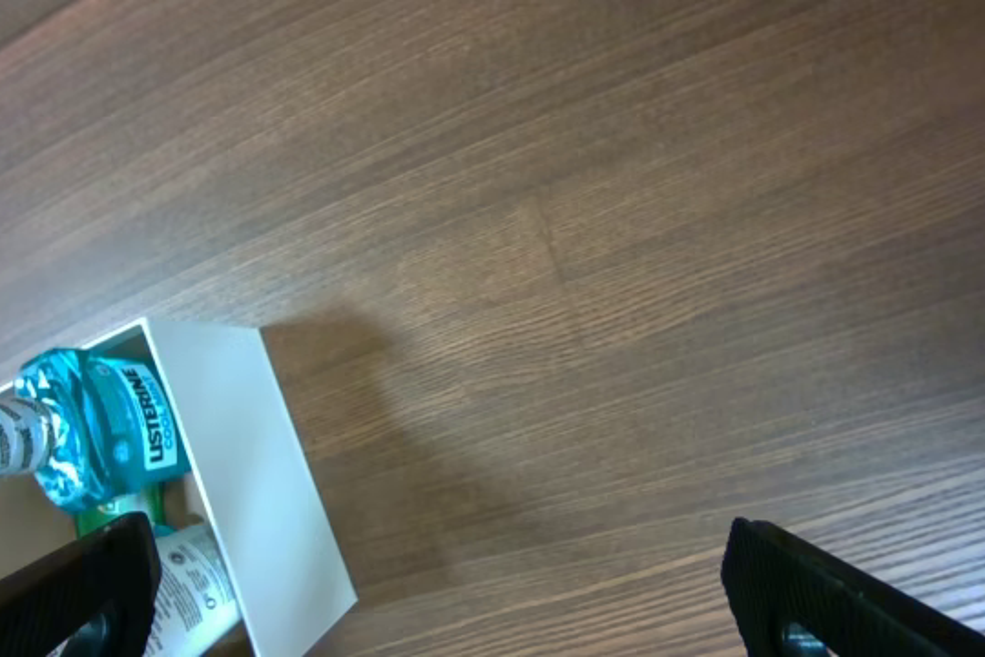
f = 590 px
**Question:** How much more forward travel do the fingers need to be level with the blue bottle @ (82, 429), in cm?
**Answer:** 14.5 cm.

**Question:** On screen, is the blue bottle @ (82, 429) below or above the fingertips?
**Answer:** Above.

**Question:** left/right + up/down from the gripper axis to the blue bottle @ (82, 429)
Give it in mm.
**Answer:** Left 167 mm; down 79 mm.

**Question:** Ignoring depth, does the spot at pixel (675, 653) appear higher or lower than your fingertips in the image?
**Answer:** Lower.

